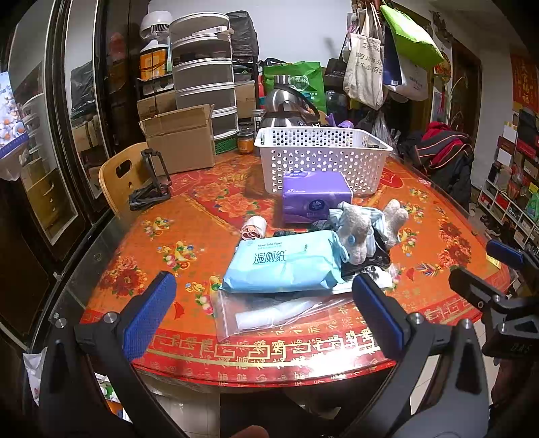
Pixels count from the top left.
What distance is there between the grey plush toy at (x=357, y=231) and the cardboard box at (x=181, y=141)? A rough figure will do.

Roughly 57 centimetres.

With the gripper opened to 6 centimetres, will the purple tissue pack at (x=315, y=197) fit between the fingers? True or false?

False.

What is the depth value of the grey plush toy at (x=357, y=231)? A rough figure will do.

I'd say 20 centimetres.

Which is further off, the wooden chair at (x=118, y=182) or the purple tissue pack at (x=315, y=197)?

The wooden chair is farther.

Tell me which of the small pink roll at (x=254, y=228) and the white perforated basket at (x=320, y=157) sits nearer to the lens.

The small pink roll is nearer.

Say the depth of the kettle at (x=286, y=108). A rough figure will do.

58 centimetres.

